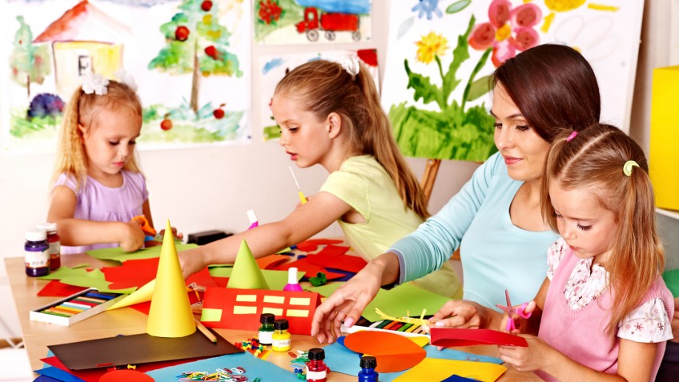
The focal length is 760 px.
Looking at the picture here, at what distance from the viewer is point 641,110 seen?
2.82 metres

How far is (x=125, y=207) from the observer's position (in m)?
2.34

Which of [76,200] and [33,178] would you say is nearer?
[76,200]

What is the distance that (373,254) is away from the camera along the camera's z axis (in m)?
1.97

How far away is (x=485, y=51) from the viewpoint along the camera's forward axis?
10.0 feet

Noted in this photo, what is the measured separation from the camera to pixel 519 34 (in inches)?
117

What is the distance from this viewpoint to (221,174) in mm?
3494

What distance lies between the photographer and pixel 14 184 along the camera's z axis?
310cm

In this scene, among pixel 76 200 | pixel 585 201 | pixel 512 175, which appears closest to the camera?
pixel 585 201

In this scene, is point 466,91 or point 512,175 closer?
point 512,175

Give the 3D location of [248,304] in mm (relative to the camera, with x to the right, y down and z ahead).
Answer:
(-169, 212, 1414)

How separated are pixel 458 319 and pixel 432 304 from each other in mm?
173

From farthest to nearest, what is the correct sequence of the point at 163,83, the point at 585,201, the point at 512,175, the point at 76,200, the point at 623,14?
the point at 163,83 > the point at 623,14 > the point at 76,200 > the point at 512,175 > the point at 585,201

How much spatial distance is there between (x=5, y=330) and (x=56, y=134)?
831mm

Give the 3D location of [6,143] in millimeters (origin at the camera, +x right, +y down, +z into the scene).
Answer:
(-1340, -190, 3055)

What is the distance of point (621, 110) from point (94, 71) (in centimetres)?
209

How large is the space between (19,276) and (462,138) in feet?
6.11

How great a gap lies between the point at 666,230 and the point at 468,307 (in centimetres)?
147

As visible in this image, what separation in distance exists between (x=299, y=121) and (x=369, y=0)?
185 cm

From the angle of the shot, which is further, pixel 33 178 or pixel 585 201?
pixel 33 178

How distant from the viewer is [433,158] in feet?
10.5

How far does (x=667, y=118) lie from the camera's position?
7.63 feet

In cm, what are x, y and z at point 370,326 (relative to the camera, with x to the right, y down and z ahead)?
(6, 24, 137)
